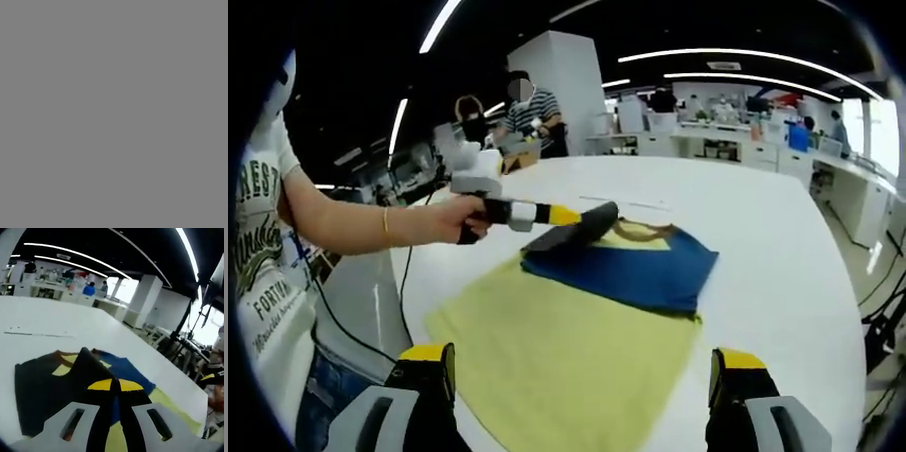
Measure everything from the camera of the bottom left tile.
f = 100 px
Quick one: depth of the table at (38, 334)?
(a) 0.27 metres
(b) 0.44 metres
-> a
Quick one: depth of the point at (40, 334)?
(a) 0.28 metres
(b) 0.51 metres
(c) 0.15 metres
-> a
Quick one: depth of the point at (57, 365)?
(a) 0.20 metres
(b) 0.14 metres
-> a
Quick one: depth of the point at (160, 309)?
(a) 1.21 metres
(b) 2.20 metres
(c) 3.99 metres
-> c
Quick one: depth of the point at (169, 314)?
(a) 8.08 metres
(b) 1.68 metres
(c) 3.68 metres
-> c
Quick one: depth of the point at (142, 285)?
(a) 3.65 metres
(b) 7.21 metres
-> a
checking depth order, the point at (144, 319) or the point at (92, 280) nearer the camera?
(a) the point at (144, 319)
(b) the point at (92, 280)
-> a
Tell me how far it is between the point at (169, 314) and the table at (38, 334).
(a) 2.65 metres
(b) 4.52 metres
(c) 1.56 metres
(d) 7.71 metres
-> b
